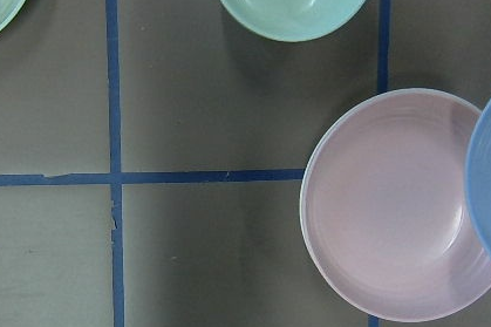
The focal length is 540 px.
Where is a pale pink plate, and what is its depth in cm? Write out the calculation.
Location: (390, 239)
Edges: (381, 96), (409, 320)
Size in the image = sqrt((409 - 381)**2 + (320 - 96)**2) = 226 px
Physical size ~ 20.2 cm
Distance from the camera = focal length * physical size / size in the image = 540 * 20.2 / 226 = 48.3 cm
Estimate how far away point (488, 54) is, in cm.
49.3
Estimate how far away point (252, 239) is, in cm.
50.3
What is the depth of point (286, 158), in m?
0.495
